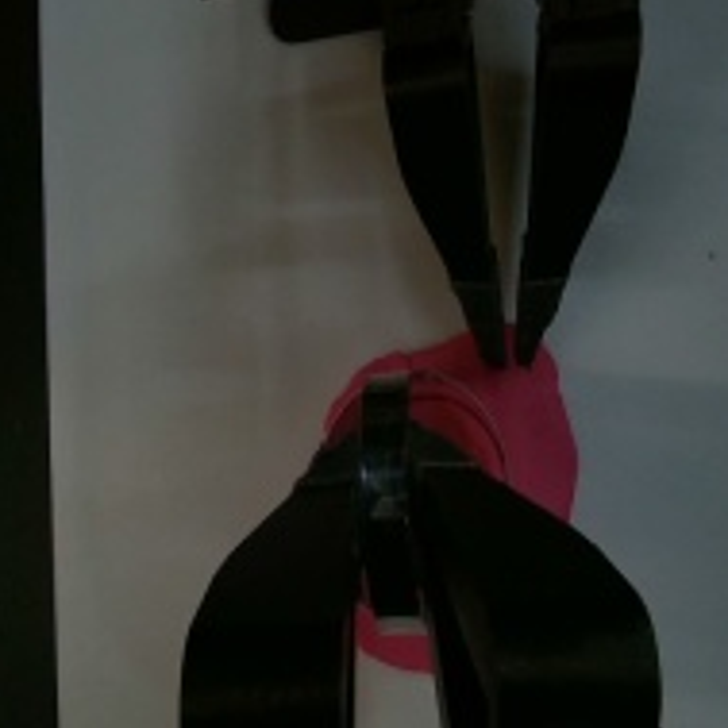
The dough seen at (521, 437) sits 8.3 inches from the camera.
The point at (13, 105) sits 10.1 inches from the camera.
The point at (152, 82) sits 9.8 inches from the camera.
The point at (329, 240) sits 9.3 inches from the camera.
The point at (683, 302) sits 8.6 inches from the camera.
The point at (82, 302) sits 9.6 inches from the camera.
